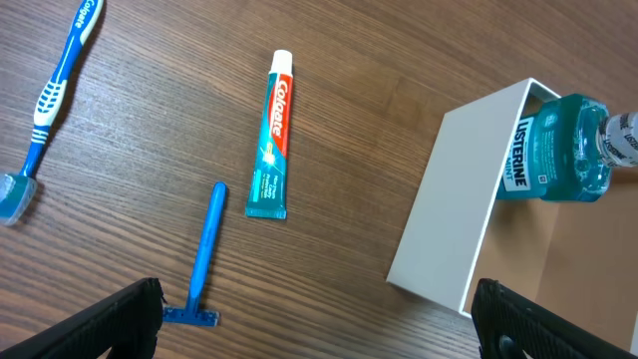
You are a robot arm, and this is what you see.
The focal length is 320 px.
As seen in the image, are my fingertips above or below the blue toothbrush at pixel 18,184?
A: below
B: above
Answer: A
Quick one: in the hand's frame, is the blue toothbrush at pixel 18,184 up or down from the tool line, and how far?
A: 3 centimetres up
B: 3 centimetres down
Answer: B
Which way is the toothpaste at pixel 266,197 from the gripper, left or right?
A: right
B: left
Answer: B
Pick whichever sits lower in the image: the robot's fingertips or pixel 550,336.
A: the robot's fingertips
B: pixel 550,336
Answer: B
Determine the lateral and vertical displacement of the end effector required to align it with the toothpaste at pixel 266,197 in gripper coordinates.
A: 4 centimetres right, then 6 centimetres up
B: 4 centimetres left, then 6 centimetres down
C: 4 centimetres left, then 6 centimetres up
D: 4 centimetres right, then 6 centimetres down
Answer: B
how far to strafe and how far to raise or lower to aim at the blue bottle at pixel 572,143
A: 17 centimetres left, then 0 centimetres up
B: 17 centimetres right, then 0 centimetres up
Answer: B
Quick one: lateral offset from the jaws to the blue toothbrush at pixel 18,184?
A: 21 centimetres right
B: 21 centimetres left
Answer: B
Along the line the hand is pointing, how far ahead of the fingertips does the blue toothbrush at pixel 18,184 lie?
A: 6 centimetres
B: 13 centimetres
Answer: B
